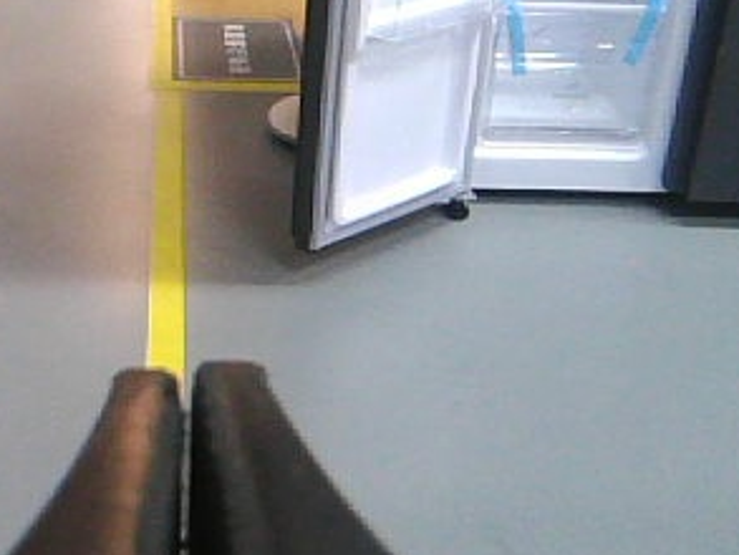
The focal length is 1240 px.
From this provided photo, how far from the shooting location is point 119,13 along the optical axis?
301.8 centimetres

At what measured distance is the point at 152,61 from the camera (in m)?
2.743

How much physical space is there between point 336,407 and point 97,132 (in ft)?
3.168

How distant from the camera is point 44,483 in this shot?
1.487 meters

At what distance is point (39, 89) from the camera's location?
2.559 metres

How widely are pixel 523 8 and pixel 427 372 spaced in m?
0.717

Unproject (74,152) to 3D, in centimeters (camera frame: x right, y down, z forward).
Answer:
(-55.3, -23.2, 229.2)

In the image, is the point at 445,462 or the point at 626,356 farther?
the point at 626,356

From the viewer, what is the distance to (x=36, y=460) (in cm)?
151.8

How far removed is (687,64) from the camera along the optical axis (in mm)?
2185

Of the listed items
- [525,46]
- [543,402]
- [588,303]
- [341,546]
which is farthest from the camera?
[525,46]

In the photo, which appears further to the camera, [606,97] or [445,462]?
[606,97]

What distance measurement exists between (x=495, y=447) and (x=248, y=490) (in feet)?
5.155

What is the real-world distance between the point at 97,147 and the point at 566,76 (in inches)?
34.19

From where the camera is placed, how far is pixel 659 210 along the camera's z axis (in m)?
2.285

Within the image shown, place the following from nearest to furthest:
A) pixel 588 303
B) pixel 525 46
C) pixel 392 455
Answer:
pixel 392 455 → pixel 588 303 → pixel 525 46

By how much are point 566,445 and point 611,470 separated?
65 mm

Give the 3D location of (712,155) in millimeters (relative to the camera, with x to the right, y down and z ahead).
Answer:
(569, -210, 2202)

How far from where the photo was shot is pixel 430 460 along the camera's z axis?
160.4 centimetres

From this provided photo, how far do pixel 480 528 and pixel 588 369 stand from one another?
15.41 inches

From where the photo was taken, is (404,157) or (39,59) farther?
(39,59)

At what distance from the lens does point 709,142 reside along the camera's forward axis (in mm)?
2188

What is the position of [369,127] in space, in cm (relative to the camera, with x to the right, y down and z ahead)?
(0.1, -23.0, 191.8)
